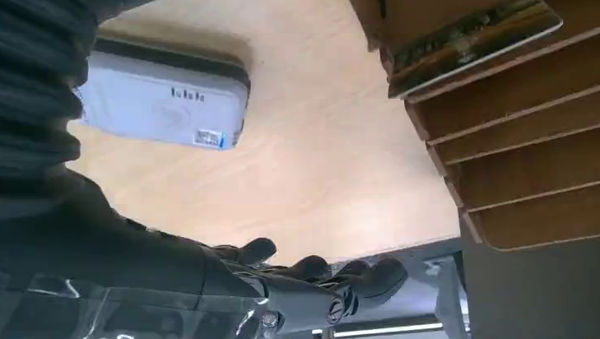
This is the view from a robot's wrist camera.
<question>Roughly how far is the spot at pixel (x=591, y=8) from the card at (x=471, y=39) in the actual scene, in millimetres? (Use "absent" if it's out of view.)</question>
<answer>It comes to 55 millimetres.</answer>
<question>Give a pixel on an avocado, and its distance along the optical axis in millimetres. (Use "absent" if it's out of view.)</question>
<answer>absent</answer>
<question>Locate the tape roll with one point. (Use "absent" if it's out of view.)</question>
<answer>absent</answer>
